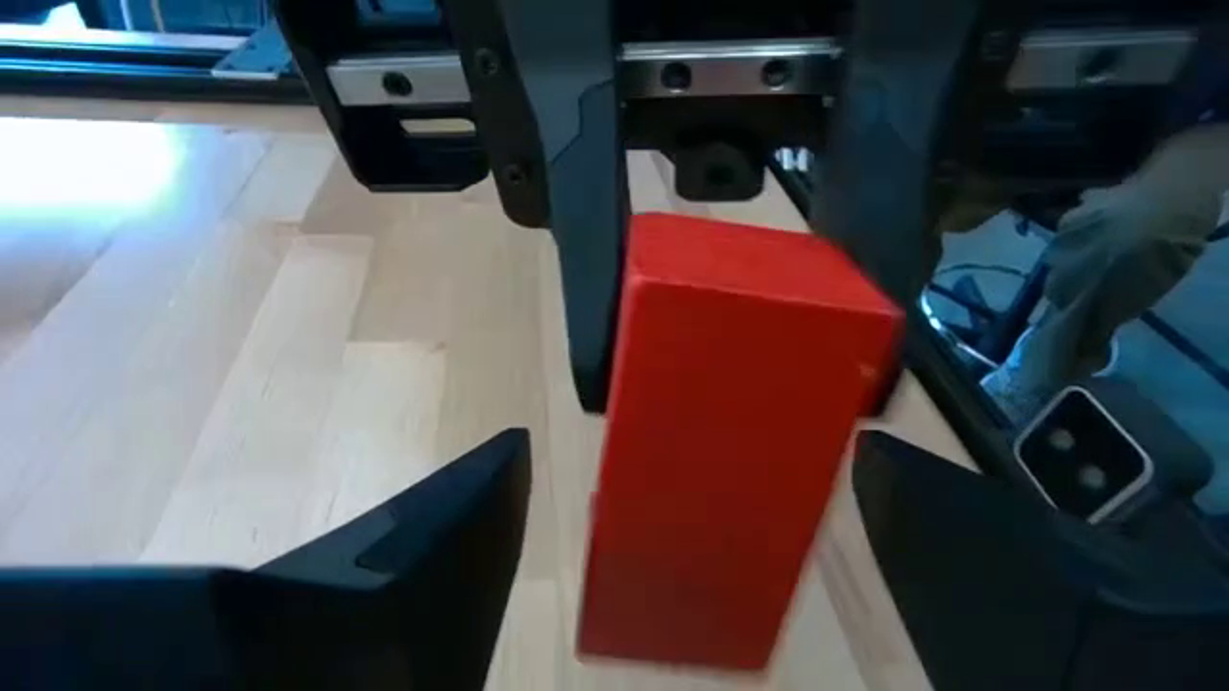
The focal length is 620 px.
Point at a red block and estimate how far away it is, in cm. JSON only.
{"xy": [757, 323], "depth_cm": 7.4}
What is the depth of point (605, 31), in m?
0.098
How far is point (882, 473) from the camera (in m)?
0.094
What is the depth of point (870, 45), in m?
0.093
